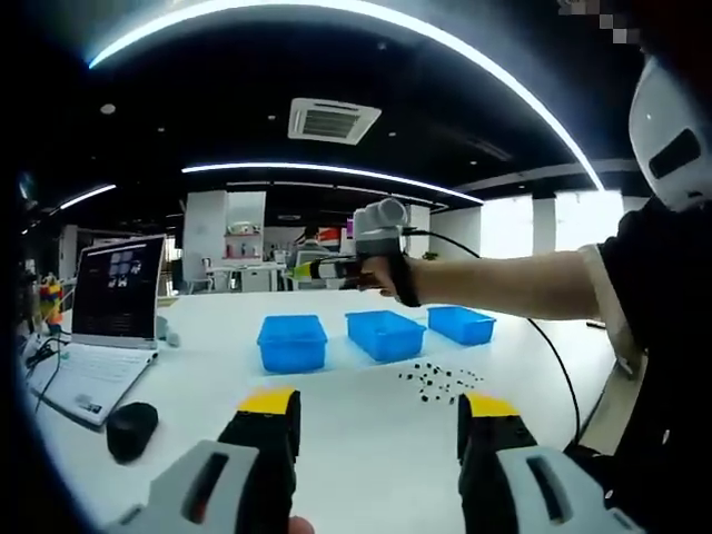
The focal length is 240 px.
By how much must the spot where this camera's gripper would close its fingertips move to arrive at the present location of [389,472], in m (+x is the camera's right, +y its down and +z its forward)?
(0.019, 0.124, 0.047)

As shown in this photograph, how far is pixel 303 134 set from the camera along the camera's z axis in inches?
90.89

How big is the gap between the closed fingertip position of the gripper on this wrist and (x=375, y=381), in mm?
246

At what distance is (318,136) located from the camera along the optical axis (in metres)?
2.391

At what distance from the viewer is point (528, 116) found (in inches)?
63.87

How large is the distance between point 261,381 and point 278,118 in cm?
286.9

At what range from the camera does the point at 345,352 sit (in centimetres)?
45.9

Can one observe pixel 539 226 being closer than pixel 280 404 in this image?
No

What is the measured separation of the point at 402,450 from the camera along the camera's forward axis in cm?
20.2

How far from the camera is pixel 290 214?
4726mm

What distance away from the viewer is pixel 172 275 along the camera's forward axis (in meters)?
3.345

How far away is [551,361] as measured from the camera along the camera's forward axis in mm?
379

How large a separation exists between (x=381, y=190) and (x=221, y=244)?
3577mm

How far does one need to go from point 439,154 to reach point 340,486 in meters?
3.750

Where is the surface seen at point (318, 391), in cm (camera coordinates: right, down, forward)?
(-7.9, 15.0, 31.3)

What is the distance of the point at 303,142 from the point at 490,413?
3.524 meters

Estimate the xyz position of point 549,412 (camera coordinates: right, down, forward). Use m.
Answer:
(0.247, 0.174, 0.224)

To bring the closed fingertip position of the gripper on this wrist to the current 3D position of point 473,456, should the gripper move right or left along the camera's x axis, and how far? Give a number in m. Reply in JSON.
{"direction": "right", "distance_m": 0.037}

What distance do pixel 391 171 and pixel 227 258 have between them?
3260 mm

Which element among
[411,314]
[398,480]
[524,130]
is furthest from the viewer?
[524,130]

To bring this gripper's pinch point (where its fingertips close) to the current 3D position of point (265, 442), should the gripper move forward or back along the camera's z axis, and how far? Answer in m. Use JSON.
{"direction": "back", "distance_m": 0.062}

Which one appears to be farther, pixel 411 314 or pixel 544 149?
pixel 544 149

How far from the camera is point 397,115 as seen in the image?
211.4cm

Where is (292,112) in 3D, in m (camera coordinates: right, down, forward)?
(-0.835, -1.809, 1.818)

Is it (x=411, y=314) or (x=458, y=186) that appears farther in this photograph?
(x=458, y=186)

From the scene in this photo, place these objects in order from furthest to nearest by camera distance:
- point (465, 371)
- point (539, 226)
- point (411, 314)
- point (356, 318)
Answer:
1. point (539, 226)
2. point (411, 314)
3. point (356, 318)
4. point (465, 371)

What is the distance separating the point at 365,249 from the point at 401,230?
5.5cm
